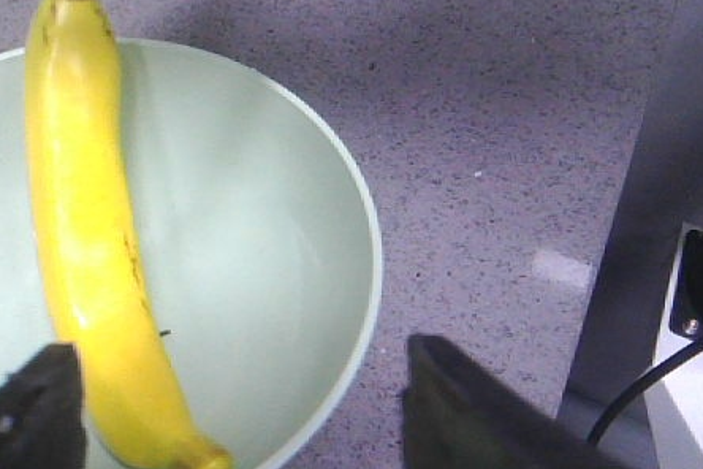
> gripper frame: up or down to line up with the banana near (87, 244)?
down
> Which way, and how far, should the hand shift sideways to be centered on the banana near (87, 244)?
5.4 centimeters left
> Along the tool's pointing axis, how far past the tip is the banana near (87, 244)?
approx. 16.7 centimeters
